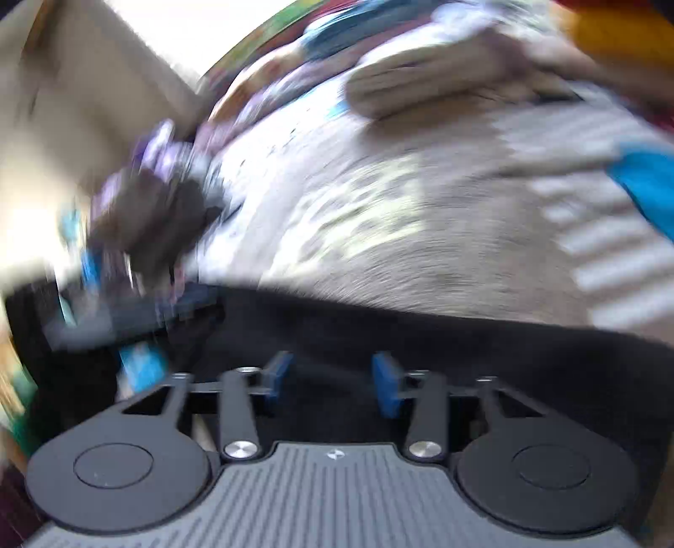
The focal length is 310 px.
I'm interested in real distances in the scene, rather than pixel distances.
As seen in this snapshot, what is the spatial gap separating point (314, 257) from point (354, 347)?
0.11 meters

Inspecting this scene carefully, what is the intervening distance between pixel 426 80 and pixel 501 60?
0.09m

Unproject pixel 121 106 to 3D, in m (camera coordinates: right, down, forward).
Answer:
(-1.411, -1.193, 1.485)

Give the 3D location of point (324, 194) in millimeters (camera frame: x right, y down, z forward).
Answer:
(-9, -96, 320)

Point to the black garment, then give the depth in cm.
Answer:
(464,349), 13.1 cm

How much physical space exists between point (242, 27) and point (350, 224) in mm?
1680

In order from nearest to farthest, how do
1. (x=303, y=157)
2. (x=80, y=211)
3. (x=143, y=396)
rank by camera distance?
1. (x=143, y=396)
2. (x=303, y=157)
3. (x=80, y=211)

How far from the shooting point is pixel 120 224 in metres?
0.43

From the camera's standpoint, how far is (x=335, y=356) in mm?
163

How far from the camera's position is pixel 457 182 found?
208mm

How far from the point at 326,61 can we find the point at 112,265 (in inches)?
37.24

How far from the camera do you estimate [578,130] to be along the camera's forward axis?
0.16 m

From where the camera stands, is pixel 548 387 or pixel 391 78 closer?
pixel 548 387

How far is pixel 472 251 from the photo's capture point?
0.17 metres

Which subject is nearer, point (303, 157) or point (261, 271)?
point (261, 271)

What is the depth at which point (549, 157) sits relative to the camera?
0.17 metres

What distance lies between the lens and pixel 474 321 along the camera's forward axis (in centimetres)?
14.0

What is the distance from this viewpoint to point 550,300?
0.12 metres
